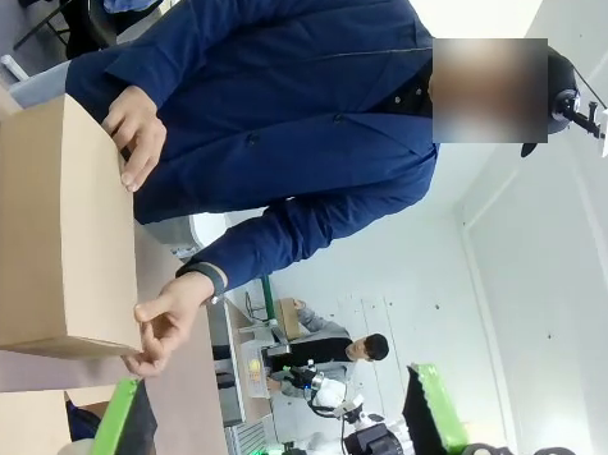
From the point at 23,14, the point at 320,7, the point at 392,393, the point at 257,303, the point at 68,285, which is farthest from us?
the point at 392,393

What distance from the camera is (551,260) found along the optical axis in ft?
8.399

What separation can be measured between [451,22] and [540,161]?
984mm

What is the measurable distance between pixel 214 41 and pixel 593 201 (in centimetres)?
218.3

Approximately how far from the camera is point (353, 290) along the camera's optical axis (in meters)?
3.652

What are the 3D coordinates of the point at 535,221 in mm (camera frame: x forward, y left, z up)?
(2708, -1475, 52)

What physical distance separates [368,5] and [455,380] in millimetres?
3234

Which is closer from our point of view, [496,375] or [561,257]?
[561,257]

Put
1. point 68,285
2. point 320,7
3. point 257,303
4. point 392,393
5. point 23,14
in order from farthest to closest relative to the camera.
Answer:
point 392,393, point 257,303, point 23,14, point 320,7, point 68,285

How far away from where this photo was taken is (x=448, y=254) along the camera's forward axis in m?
3.757

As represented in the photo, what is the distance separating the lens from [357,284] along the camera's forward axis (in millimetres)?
3673

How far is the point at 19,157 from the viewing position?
373mm

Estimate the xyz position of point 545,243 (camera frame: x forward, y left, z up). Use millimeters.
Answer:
(2593, -1490, -80)

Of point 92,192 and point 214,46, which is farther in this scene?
point 214,46

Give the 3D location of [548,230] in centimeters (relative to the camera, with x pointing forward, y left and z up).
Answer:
(255.4, -148.5, -0.2)

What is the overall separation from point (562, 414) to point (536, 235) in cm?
114.5

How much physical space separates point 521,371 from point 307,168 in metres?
2.943

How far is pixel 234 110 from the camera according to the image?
692 mm

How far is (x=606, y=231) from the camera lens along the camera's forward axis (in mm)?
1995

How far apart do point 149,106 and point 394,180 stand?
419mm

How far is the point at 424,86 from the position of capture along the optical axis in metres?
0.689

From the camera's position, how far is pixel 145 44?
579 millimetres

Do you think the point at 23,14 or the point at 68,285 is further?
the point at 23,14
